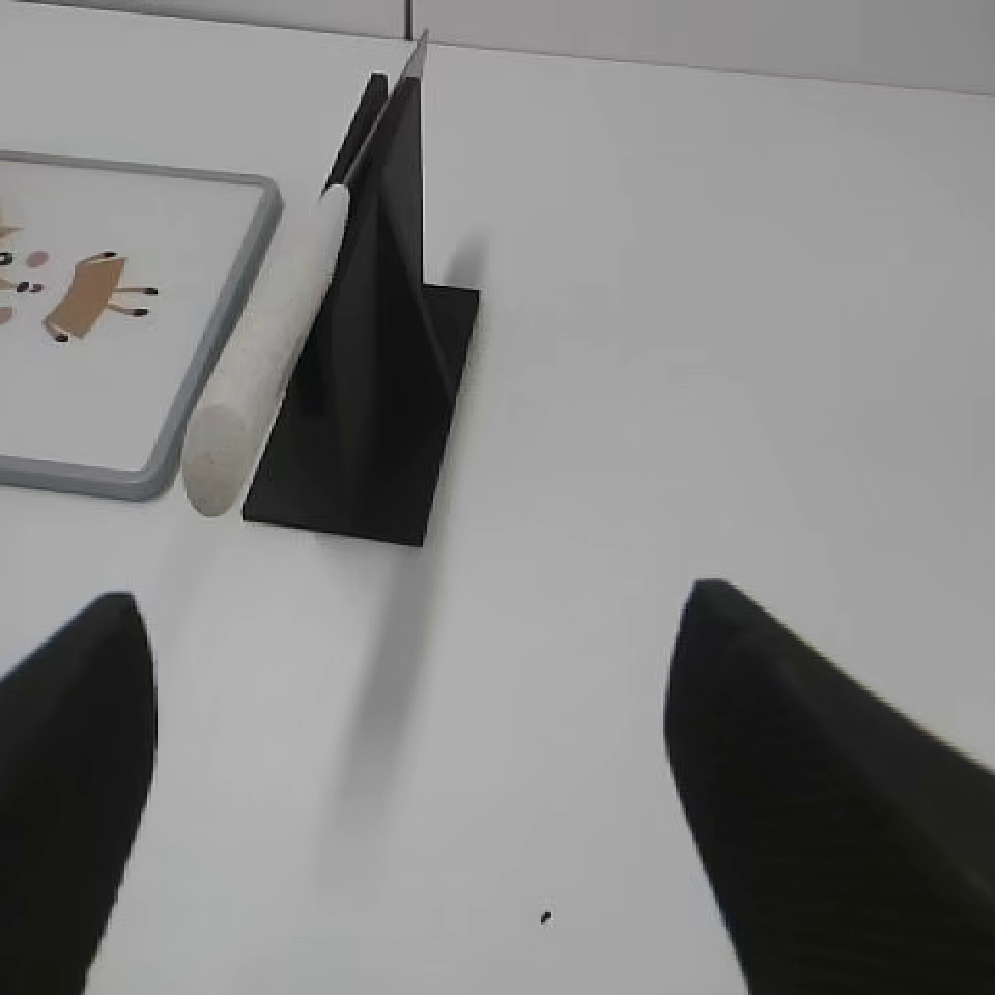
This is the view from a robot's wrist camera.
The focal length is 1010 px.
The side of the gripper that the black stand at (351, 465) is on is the left.
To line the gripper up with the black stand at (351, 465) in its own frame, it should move 0.8 inches left and 3.6 inches down.
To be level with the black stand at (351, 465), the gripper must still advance 10.3 inches.
